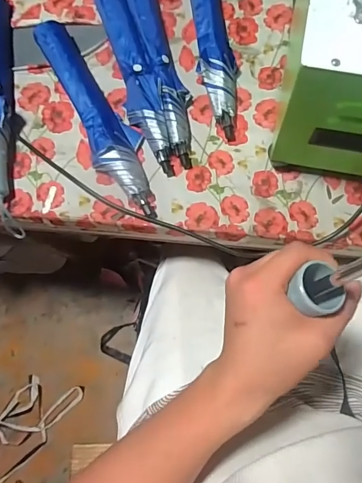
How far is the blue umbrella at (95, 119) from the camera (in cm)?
57.8
